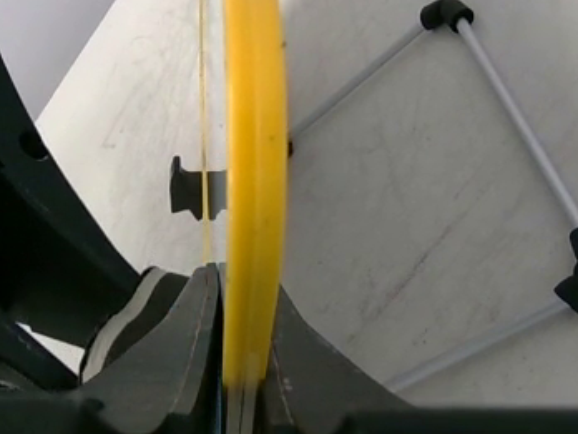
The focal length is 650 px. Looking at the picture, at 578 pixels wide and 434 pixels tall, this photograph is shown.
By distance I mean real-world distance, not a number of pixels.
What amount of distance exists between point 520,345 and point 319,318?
0.087m

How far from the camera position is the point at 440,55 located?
27.7 cm

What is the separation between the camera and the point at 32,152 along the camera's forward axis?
0.176 metres

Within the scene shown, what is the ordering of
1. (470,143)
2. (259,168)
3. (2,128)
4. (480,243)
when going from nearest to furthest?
(259,168) → (2,128) → (480,243) → (470,143)

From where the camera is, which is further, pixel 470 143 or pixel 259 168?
pixel 470 143

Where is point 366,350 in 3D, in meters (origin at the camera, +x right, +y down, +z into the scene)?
(0.028, 0.048, 0.239)

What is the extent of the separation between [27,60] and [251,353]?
765 mm

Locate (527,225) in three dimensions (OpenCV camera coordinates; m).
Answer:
(0.076, 0.003, 0.214)

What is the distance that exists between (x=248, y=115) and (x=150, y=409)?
0.034 m

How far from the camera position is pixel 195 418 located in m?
0.067

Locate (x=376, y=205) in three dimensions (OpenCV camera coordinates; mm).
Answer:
(35, -5, 267)

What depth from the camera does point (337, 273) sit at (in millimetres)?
267

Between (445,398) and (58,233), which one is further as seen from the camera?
(445,398)

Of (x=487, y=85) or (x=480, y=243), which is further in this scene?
(x=487, y=85)

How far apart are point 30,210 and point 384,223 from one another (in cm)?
14.0

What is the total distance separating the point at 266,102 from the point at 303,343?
43mm

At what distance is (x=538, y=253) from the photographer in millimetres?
206

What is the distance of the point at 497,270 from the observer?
214 mm

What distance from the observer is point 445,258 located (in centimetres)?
23.1

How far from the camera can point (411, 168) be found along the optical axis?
0.262 meters

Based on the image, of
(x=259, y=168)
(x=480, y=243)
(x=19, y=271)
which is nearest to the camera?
(x=259, y=168)

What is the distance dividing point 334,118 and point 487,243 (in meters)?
0.116

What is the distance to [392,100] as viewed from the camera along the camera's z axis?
288mm
